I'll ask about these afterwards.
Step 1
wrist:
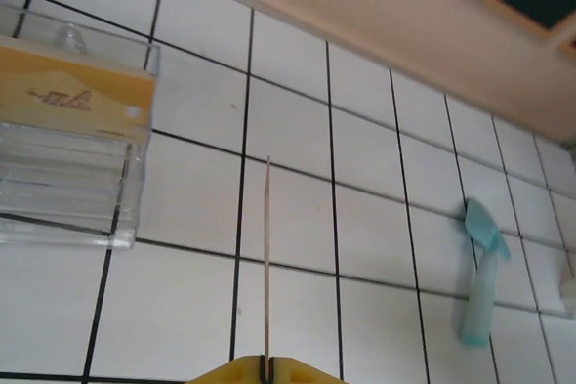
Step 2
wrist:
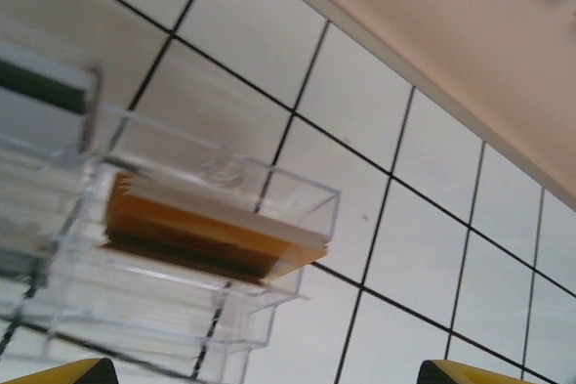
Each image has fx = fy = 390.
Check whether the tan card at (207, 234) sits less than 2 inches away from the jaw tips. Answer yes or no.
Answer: no
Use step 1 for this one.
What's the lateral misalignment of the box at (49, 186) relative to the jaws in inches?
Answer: left by 6.1
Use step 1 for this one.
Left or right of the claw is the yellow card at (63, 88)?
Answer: left
